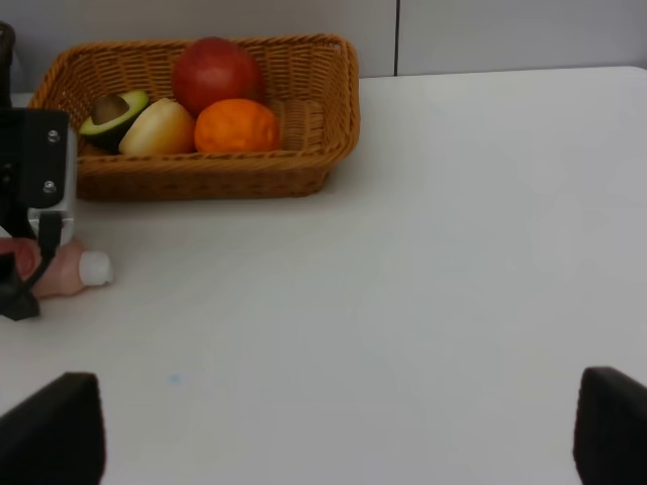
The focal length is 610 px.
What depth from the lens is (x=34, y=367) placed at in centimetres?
42.8

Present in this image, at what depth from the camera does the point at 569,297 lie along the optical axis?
44.3 cm

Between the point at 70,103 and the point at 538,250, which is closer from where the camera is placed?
the point at 538,250

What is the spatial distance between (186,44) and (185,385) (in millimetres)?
345

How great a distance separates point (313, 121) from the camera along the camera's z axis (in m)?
0.610

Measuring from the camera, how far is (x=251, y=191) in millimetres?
521

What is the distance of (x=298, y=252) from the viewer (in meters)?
0.490

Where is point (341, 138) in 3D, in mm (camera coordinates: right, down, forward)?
(16, -87, 487)

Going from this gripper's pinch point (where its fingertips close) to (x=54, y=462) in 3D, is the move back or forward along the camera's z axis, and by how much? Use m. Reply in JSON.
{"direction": "back", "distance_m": 0.021}

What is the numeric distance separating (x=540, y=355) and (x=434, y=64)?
1.187ft

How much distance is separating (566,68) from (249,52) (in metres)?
0.336

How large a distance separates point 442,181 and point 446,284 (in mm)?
120

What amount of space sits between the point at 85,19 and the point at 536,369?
1.746 ft

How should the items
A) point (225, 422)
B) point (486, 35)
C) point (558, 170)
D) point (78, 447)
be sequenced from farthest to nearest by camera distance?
point (486, 35), point (558, 170), point (225, 422), point (78, 447)

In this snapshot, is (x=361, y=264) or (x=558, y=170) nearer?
(x=361, y=264)

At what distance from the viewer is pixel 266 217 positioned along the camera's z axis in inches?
20.48

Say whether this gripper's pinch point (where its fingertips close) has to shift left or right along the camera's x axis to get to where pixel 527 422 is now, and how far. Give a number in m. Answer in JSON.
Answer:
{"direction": "right", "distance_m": 0.122}

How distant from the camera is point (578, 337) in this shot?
418 mm

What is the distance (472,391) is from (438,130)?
28.6 centimetres

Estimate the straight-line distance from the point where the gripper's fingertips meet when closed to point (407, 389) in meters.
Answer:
0.290

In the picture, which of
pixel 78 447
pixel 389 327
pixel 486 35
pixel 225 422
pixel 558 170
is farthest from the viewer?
pixel 486 35

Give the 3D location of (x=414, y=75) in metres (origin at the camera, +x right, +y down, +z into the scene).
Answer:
(0.101, -0.186, 0.662)

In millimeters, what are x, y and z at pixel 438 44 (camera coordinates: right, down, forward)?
(121, -210, 638)

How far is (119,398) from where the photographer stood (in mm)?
407

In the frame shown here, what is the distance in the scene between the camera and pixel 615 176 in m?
0.530

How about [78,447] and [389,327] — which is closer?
[78,447]

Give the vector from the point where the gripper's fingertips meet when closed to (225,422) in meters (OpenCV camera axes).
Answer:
(-0.066, 0.081, 0.271)
